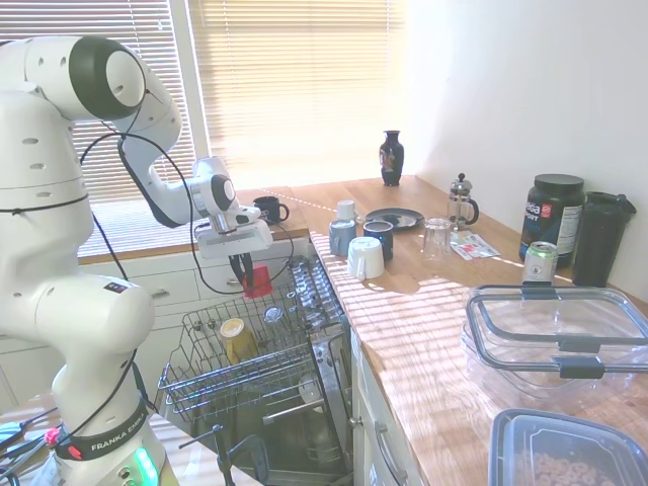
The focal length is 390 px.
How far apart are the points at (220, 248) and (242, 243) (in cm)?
6.6
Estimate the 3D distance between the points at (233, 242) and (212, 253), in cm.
7.3
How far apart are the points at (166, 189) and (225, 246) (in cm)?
22.2
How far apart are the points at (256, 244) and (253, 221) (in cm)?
6.3
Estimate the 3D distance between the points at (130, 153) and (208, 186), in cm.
17.8
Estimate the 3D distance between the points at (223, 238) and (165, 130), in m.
0.390
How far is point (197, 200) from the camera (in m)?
0.861
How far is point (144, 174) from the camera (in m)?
0.779
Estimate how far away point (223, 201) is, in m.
0.877
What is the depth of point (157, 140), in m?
0.683
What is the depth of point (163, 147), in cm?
70.3
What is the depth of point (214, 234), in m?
1.021
